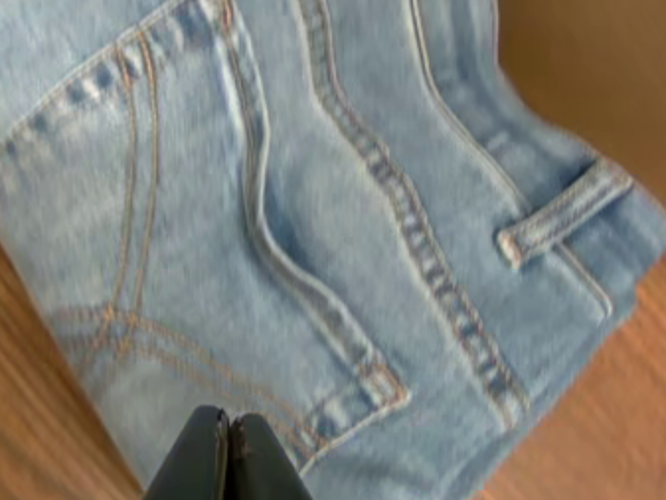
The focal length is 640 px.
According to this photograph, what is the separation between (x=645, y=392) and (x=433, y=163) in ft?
0.53

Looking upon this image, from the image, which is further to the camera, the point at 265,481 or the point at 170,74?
the point at 170,74

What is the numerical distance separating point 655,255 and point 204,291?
145 mm

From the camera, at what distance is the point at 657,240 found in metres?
0.22

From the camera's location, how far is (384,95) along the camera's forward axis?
0.21 metres

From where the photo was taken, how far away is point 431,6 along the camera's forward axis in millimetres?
217

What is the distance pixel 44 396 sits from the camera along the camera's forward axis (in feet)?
0.68

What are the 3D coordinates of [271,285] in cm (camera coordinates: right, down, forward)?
(-1.9, 1.1, 19.4)

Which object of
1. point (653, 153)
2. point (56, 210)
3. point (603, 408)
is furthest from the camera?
point (603, 408)

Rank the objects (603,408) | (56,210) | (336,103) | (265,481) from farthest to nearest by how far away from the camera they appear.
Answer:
(603,408) → (336,103) → (56,210) → (265,481)

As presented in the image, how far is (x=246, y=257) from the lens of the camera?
0.19m

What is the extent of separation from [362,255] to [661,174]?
14.4 cm

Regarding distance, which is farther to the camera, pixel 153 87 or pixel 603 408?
pixel 603 408

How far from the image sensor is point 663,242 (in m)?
0.22

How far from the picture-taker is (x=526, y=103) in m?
0.30

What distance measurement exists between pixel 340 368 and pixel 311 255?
35mm

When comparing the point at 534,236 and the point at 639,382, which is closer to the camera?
the point at 534,236

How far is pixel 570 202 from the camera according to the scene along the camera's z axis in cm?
22.2

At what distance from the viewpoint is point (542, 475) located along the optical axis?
275mm

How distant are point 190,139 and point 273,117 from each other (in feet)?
0.09

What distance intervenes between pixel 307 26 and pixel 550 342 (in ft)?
0.41

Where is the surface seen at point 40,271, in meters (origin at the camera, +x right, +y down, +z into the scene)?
(-0.085, 0.007, 0.178)

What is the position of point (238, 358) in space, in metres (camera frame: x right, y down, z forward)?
(-0.028, 0.032, 0.189)
